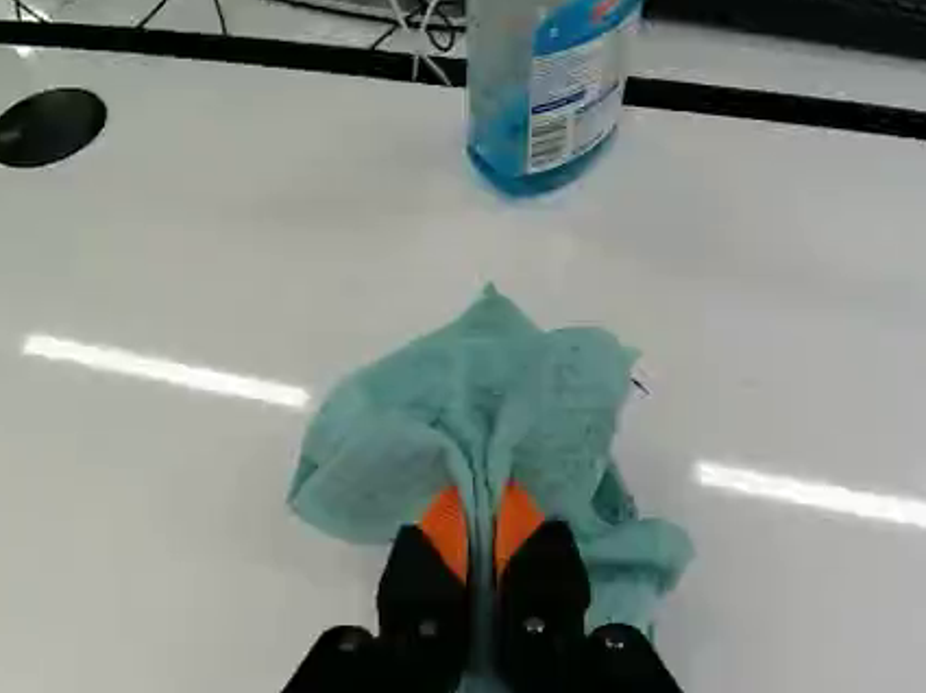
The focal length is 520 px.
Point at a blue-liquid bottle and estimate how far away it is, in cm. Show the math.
Pixel: (556, 59)
Edges: (465, 34), (630, 34)
Span in the image = 630 − 465 = 165 px
Physical span ≈ 9.5 cm
Distance from the camera = focal length × physical span / span in the image = 520 × 9.5 / 165 = 29.9 cm
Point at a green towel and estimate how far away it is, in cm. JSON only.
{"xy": [524, 388], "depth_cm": 15.6}
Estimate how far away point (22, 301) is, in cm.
32.6
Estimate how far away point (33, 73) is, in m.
0.420
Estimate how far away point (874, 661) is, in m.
0.240
